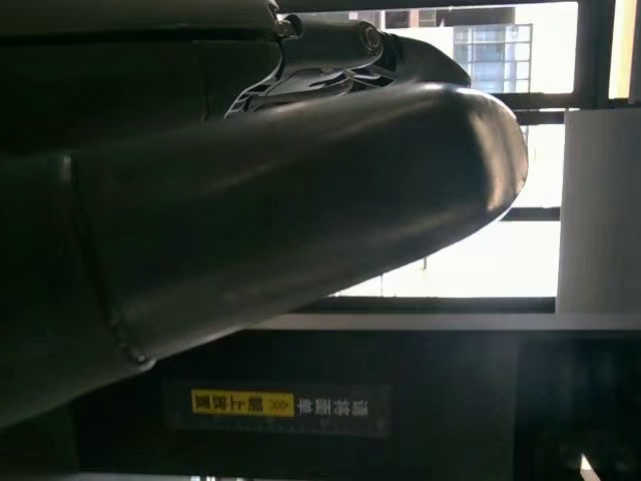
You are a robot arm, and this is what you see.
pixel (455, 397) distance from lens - 0.359 meters
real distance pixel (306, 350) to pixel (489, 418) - 0.166 meters
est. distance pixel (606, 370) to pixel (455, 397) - 0.125 meters
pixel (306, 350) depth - 0.373 meters
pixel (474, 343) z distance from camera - 0.349 meters
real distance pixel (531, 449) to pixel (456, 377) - 0.092 meters
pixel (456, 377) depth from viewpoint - 0.356 meters
